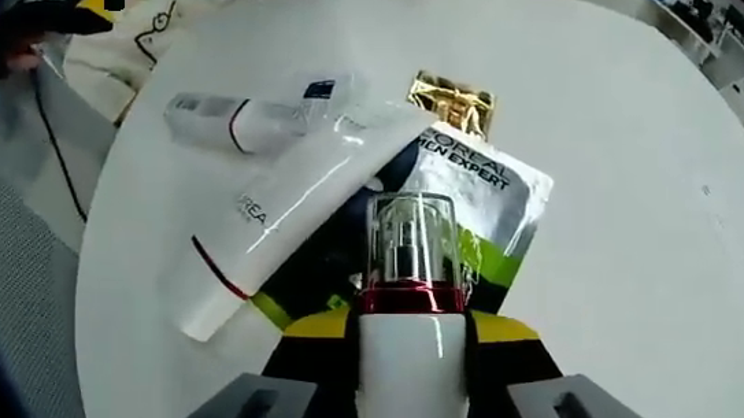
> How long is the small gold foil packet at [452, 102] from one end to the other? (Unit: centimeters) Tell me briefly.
Around 6.6 cm, longest side.
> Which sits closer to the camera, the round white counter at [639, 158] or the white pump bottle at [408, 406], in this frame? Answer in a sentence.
The white pump bottle is the nearer one.
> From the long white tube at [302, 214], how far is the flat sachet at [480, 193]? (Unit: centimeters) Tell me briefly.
Looks like 9.8 cm.
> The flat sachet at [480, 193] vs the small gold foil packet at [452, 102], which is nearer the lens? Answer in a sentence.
The flat sachet sits closer.
